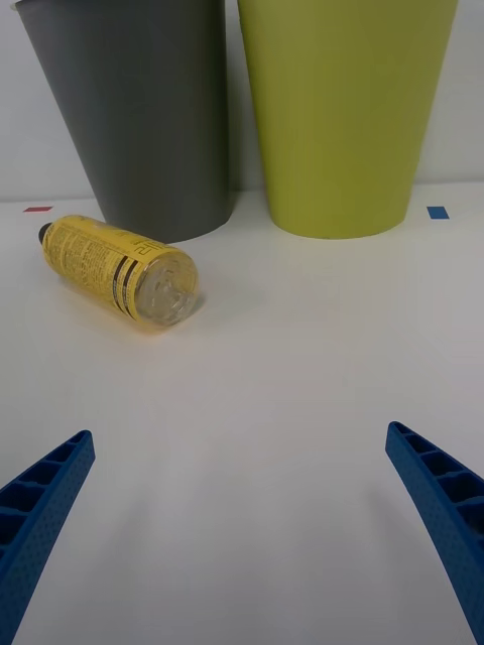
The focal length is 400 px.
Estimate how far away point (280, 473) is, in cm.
20.3
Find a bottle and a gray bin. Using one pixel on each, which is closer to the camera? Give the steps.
Bottle: pixel (116, 267), depth ≈ 29.0 cm
Gray bin: pixel (141, 111), depth ≈ 36.3 cm
Depths: 29.0 < 36.3
Answer: bottle
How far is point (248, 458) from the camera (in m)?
0.213
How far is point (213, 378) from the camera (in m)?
0.265
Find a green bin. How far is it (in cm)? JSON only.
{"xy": [342, 111], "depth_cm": 33.7}
